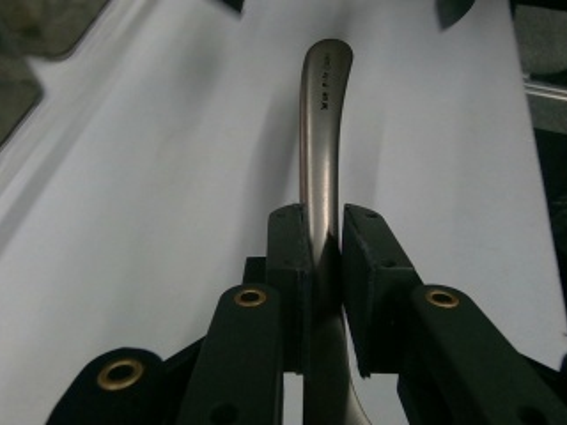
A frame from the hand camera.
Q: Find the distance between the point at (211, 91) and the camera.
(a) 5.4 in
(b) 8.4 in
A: (b)
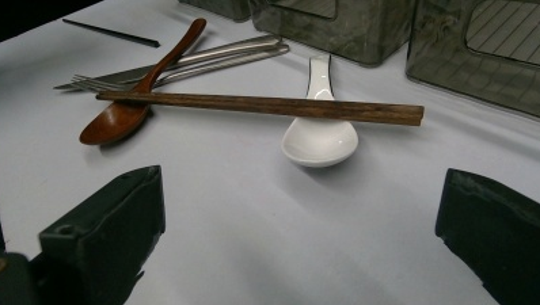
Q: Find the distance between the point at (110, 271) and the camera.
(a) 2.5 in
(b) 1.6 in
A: (a)
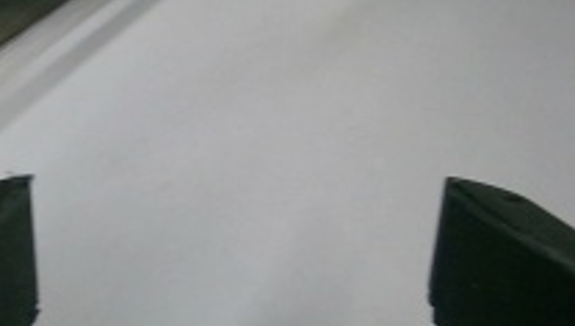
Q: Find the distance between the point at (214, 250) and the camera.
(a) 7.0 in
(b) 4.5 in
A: (a)
